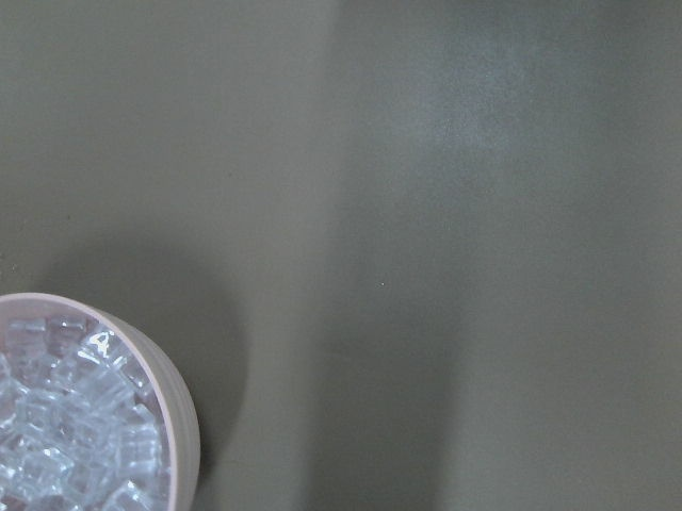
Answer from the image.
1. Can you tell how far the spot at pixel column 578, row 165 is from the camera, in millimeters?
336mm
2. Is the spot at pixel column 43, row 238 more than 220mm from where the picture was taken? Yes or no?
yes
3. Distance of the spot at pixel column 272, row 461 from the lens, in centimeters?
34.7cm
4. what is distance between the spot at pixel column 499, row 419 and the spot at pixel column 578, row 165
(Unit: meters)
0.179m
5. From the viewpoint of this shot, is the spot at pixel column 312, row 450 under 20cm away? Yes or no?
no
